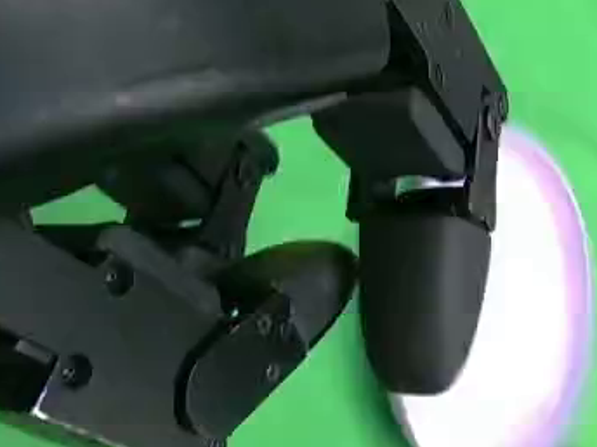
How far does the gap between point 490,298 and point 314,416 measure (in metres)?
0.142

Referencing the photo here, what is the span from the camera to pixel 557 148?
44.9 centimetres

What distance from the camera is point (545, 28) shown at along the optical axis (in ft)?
1.450

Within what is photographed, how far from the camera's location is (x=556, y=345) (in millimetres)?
414

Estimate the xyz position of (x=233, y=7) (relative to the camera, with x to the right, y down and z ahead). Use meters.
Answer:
(-0.006, -0.021, 0.071)

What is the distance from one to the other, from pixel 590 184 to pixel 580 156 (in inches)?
1.01

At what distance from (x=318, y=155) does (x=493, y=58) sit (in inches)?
6.38

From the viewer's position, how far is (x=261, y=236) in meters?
0.273

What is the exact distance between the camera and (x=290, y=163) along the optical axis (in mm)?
284

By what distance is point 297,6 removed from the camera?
7.8cm

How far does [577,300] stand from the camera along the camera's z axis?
41.8 cm

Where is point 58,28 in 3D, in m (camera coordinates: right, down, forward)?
(-0.019, -0.016, 0.059)

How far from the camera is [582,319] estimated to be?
1.362 feet

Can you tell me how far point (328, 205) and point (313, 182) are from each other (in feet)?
0.041

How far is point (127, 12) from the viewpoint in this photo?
6.3cm

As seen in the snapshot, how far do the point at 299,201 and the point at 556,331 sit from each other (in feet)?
0.729

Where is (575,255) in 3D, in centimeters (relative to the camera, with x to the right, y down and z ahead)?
(17.5, 2.0, 41.6)
